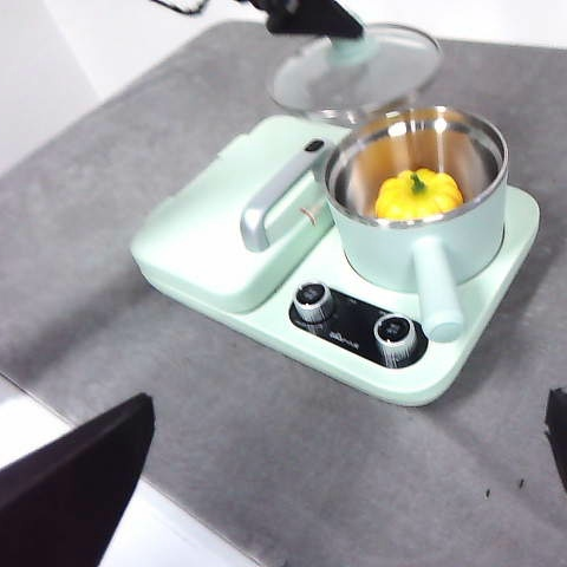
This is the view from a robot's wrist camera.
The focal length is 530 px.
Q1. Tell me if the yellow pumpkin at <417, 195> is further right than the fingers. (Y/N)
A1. Y

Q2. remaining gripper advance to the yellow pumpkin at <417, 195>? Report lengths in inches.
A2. 14.4 in

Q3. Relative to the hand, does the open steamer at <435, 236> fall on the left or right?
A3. right

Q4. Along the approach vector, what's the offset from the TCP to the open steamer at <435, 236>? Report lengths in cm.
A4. 30.1 cm

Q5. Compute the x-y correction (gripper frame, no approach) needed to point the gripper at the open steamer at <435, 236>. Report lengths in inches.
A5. right by 2.7 in, down by 1.8 in

